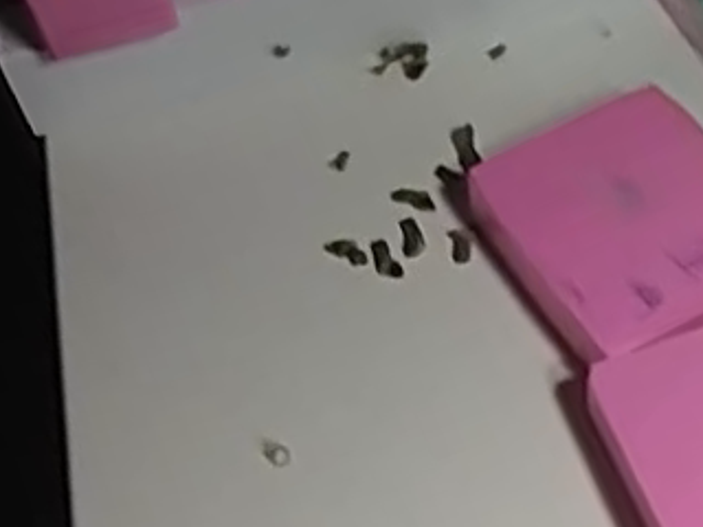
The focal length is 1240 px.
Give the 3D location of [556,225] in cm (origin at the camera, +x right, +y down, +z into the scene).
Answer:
(6.6, -1.2, 39.7)

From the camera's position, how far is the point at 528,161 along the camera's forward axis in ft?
1.38

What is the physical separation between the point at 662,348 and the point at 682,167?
0.218 feet

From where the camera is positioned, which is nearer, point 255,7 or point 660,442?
point 660,442

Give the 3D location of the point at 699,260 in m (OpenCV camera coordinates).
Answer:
(0.108, -0.001, 0.386)

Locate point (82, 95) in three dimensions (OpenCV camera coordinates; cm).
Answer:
(-10.6, -6.6, 48.3)

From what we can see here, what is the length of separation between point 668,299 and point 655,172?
4.7 cm

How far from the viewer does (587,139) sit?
1.386 feet

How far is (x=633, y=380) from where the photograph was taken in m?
0.37

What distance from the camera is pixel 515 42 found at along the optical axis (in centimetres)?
48.2

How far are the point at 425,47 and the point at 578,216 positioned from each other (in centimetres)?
12.2

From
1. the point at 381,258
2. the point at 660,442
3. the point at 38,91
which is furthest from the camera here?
the point at 38,91

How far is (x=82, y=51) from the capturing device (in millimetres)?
461

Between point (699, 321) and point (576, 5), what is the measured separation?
0.16 metres

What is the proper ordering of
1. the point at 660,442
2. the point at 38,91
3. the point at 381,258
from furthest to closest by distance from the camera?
the point at 38,91, the point at 381,258, the point at 660,442

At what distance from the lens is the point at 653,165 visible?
1.334 ft

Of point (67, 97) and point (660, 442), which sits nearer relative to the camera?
point (660, 442)

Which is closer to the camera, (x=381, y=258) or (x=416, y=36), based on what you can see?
(x=381, y=258)

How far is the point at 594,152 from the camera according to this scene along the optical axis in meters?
0.41

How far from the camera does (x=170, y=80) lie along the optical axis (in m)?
0.48

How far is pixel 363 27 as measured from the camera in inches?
18.91
